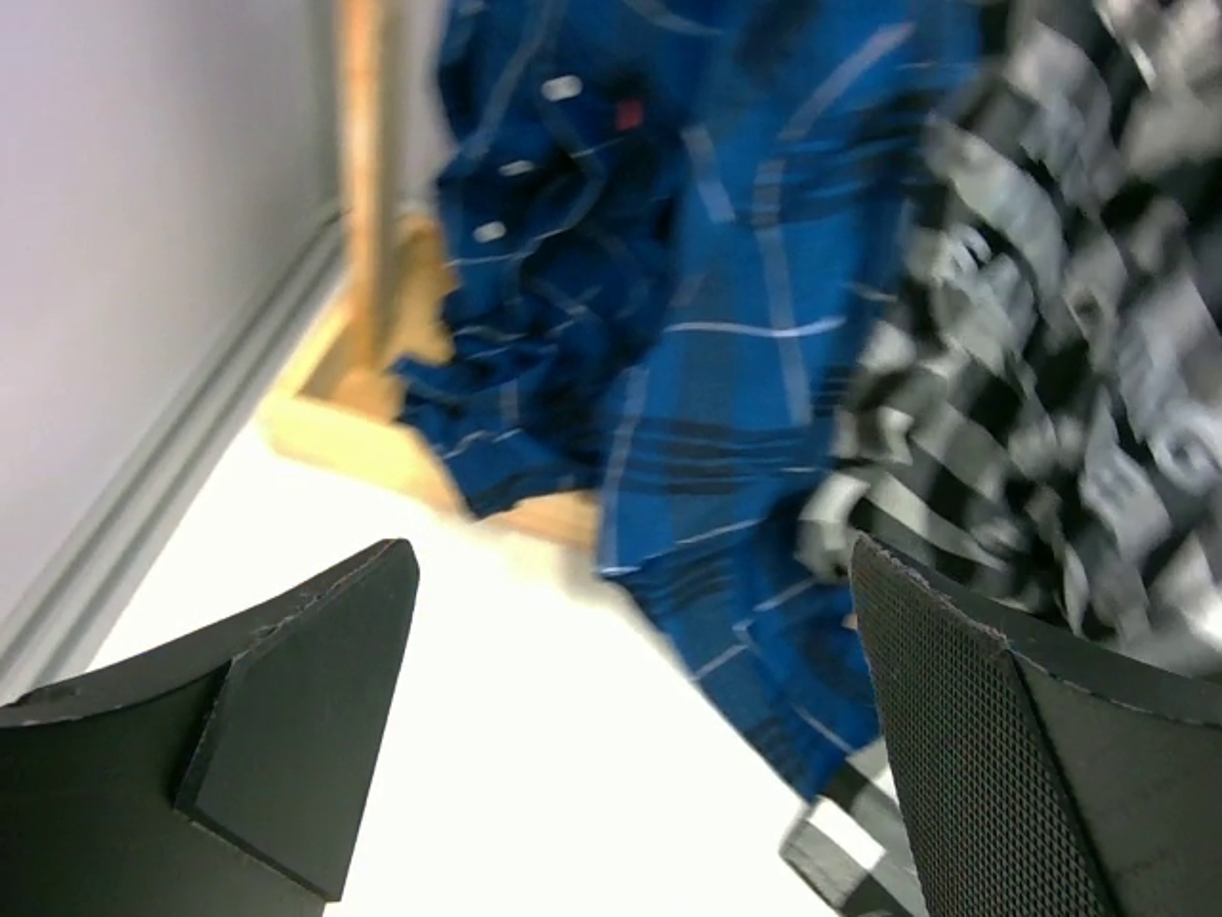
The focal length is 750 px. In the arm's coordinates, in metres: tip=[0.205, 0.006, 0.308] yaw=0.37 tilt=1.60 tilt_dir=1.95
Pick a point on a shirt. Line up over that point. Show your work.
Shirt: pixel (1070, 344)
Where the gripper would land: (481, 890)
Gap right in the picture ≈ 0.302 m
Gap up in the picture ≈ 0.272 m
Picture right, in the arm's axes = (cos(yaw), sin(yaw)) = (cos(0.37), sin(0.37)) = (0.932, 0.362)
Picture up, in the arm's axes = (-sin(yaw), cos(yaw)) = (-0.362, 0.932)
Move = gap right · picture right + gap up · picture up = 0.302 · (0.932, 0.362) + 0.272 · (-0.362, 0.932) = (0.183, 0.363) m
Target = tip + move = (0.205, 0.006) + (0.183, 0.363) = (0.388, 0.369) m
Length of the move = √(0.183² + 0.363²) = 0.407 m
Already lined up (within 0.02 m)? 0.407 ≥ 0.02, so no
